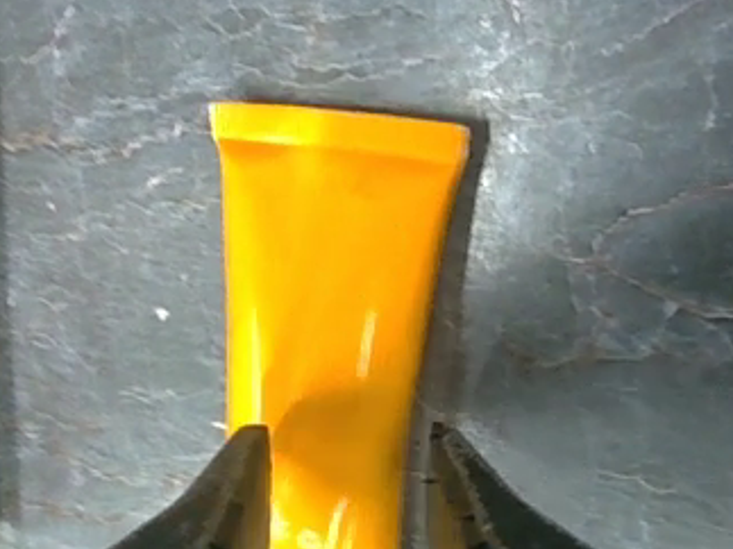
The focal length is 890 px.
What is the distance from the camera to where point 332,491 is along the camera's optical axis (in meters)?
0.149

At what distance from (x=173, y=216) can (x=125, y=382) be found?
4.2 cm

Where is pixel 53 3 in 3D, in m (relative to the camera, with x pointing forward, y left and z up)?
(0.174, 0.060, 0.052)

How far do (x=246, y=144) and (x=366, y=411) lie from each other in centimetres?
4.9

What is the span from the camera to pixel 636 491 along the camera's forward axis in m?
0.145

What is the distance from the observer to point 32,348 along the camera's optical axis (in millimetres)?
204

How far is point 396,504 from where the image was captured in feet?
0.503

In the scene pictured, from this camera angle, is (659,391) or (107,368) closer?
(659,391)

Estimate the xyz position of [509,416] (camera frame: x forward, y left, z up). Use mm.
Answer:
(152, -25, -25)

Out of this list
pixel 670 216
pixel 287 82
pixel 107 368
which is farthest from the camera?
pixel 107 368

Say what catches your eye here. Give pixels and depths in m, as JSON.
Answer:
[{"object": "orange tube", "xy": [334, 250], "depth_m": 0.145}]

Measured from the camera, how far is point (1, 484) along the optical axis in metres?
0.224

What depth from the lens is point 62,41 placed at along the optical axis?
175 mm

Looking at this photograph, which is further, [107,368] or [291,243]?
[107,368]

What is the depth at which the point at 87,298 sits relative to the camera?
0.191 meters

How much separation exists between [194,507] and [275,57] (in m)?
0.081

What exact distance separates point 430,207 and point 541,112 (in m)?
0.022

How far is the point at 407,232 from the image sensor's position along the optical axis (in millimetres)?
141
